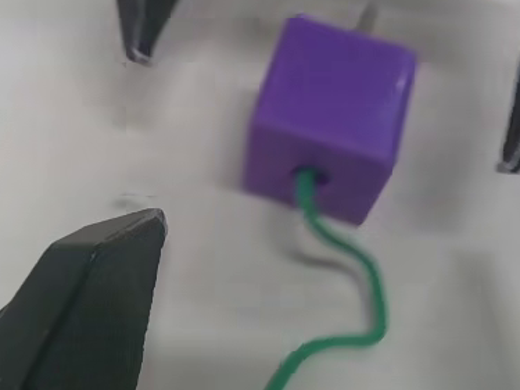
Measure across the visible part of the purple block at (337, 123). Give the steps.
True span ≈ 2.8 cm
Edges: (258, 98), (399, 143)
Apparent span = √((399 - 258)² + (143 - 98)²) = 148 px
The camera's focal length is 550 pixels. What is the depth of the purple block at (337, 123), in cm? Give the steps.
Depth = focal length × true span / apparent span = 550 × 2.8 / 148 = 10.4 cm
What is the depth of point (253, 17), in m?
0.14
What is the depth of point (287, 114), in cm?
10.2
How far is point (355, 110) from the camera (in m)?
0.10
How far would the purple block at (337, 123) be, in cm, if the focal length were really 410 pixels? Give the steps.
Depth = focal length × true span / apparent span = 410 × 2.8 / 148 = 7.8 cm
